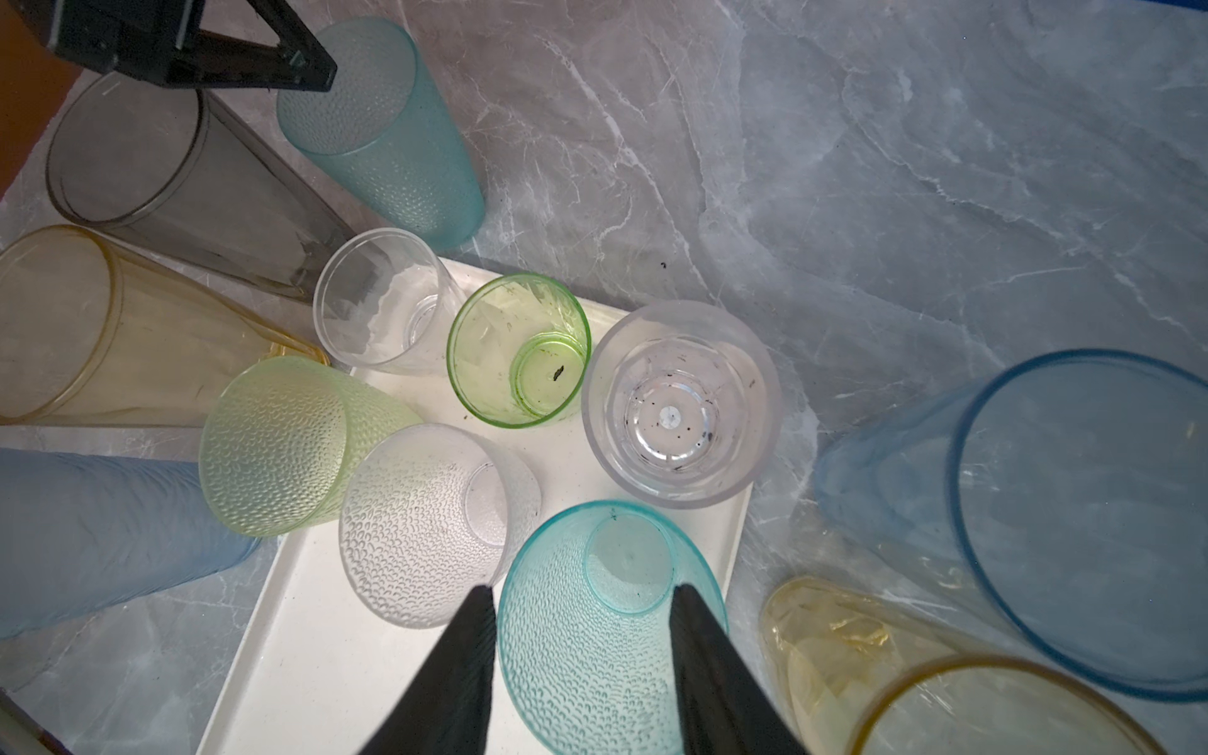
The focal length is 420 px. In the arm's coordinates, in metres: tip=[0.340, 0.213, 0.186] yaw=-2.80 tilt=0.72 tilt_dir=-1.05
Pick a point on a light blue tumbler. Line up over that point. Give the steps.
Light blue tumbler: at (111, 530)
Going straight down, the gripper lands at: (610, 558)
Error right in the image ≈ -0.246 m
Error up in the image ≈ 0.003 m
Image right, in the arm's axes = (cos(yaw), sin(yaw)) = (cos(-2.80), sin(-2.80)) = (-0.942, -0.335)
Image up, in the arm's axes = (-sin(yaw), cos(yaw)) = (0.335, -0.942)
Move = error right * image right + error up * image up = -0.246 * (-0.942, -0.335) + 0.003 * (0.335, -0.942) = (0.233, 0.080) m
New position = tip + move = (0.340, 0.213) + (0.233, 0.080) = (0.573, 0.293) m
Length of the move = sqrt(0.233^2 + 0.080^2) = 0.246 m
Lined up already (within 0.02 m)? 0.246 >= 0.02, so no
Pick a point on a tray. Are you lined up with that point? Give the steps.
Tray: at (324, 667)
Going straight down, the gripper lands at: (610, 558)
Error right in the image ≈ -0.194 m
Error up in the image ≈ -0.082 m
Image right, in the arm's axes = (cos(yaw), sin(yaw)) = (cos(-2.80), sin(-2.80)) = (-0.942, -0.335)
Image up, in the arm's axes = (-sin(yaw), cos(yaw)) = (0.335, -0.942)
Move = error right * image right + error up * image up = -0.194 * (-0.942, -0.335) + (-0.082) * (0.335, -0.942) = (0.155, 0.142) m
New position = tip + move = (0.340, 0.213) + (0.155, 0.142) = (0.495, 0.355) m
Length of the move = sqrt(0.155^2 + 0.142^2) = 0.210 m
Lined up (within 0.02 m)? 0.210 >= 0.02, so no
